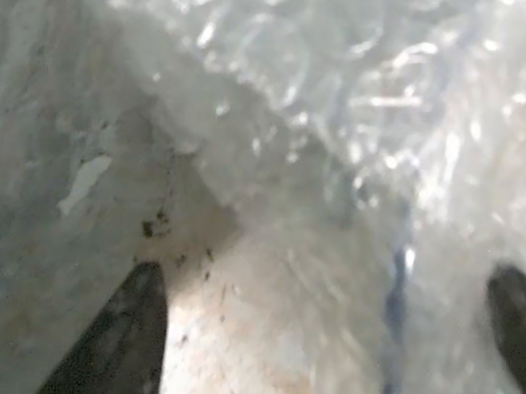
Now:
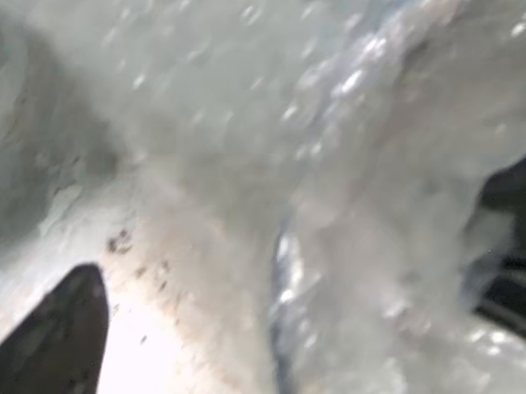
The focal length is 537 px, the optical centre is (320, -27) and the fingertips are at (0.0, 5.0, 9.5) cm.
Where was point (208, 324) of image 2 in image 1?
[257, 321]
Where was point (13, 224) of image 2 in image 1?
[29, 202]
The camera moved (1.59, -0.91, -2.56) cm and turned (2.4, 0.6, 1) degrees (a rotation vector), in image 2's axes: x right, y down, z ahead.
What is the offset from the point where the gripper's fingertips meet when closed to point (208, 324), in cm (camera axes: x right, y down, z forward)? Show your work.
In image 1: (257, 321)
Lens distortion: small
Without the rotation = (257, 321) rotated by (-2.4, -0.6, -1) degrees = (256, 355)
Parallax in x = 256 - 208 = 48 px
Pixels from centre = 256 - 320 = -64 px
Depth = (focal length × move right - pixels from centre × move ahead) / parallax = (537 × 1.59 - (-64) × (-2.56)) / 48 = (853.83 - 163.84) / 48 = 689.99 / 48 = 14.4 cm
Right of the camera ≈ -3.0 cm
Down from the camera ≈ 8.8 cm
Offset = (right, down, depth) - fingertips = (-3.0, 8.8, 14.4) - (0.0, 5.0, 9.5) = (-3.0, 3.8, 4.9) cm
Between the fingers? no
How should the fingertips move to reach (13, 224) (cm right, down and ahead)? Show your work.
In image 1: (29, 202)
Lens distortion: small, but non-square pixels can throw off triangulation
Depth by eye ≈ 11.9 cm
Right of the camera ≈ -6.8 cm
Down from the camera ≈ 5.2 cm
Offset = (right, down, depth) - fingertips = (-6.8, 5.2, 11.9) - (0.0, 5.0, 9.5) = (-6.8, 0.2, 2.4) cm
Between the fingers? no
